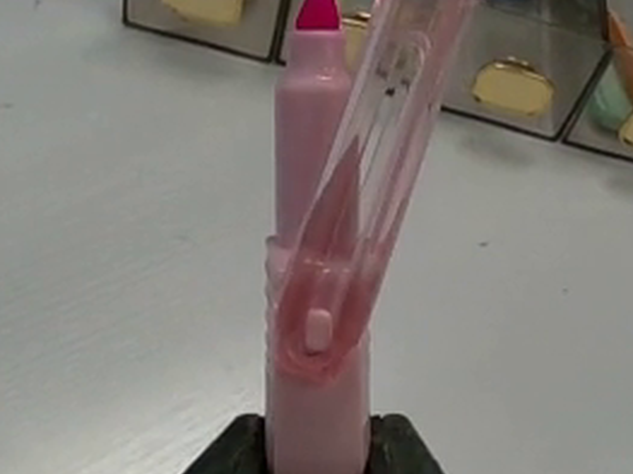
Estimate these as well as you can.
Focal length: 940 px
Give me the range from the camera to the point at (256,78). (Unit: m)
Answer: 0.486
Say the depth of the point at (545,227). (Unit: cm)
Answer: 46.2
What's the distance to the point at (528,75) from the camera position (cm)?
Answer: 46.3
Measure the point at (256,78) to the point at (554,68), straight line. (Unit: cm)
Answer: 14.9
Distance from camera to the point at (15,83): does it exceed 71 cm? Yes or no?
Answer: no
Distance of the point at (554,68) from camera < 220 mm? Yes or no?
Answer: no
